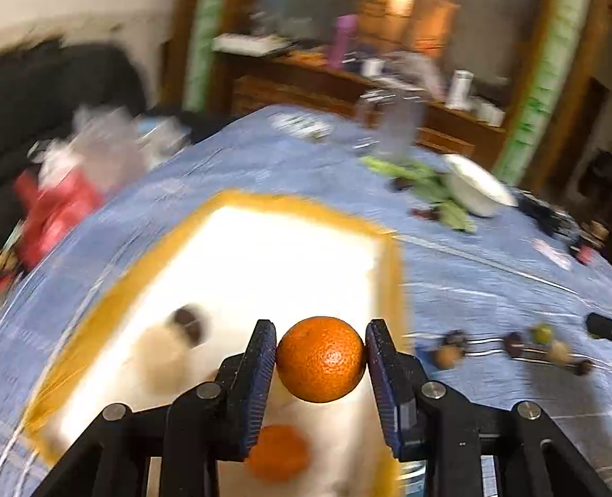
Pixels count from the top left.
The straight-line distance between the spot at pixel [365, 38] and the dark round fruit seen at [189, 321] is 134.7 cm.
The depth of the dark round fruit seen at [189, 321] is 20.3 cm.
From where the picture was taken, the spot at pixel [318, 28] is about 114.9 cm away.
